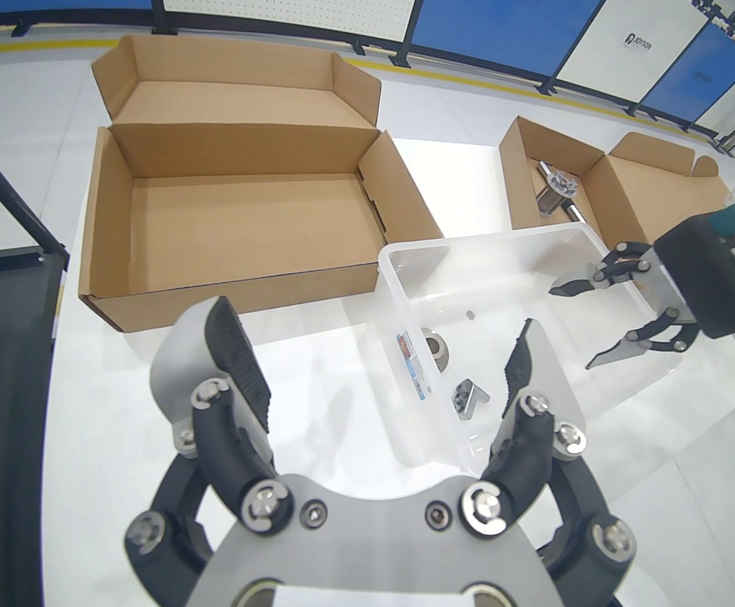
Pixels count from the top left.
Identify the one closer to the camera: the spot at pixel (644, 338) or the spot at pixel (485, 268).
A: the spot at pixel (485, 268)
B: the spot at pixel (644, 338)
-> B: the spot at pixel (644, 338)
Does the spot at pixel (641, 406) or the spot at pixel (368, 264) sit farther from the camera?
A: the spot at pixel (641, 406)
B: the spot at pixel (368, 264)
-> A: the spot at pixel (641, 406)
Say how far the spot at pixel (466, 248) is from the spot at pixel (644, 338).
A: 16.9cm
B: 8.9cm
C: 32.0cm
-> A: 16.9cm
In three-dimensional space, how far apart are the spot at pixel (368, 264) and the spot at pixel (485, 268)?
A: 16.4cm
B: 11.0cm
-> A: 16.4cm
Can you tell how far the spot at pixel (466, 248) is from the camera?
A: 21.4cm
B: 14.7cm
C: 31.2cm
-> C: 31.2cm
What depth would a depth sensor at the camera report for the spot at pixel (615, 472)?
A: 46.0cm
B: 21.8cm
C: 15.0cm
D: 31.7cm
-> D: 31.7cm
